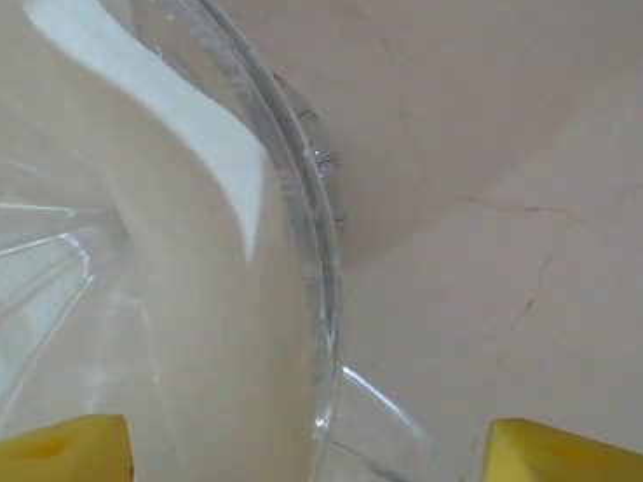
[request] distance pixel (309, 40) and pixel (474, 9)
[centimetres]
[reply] approx. 5.9cm
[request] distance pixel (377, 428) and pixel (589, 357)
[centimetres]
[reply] approx. 8.2cm
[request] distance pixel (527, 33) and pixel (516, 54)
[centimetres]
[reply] approx. 0.8cm
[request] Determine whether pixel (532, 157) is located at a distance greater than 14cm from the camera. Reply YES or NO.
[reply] YES
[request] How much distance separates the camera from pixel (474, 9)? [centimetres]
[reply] approx. 23.9cm
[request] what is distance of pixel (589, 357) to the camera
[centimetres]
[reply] approx. 25.4cm
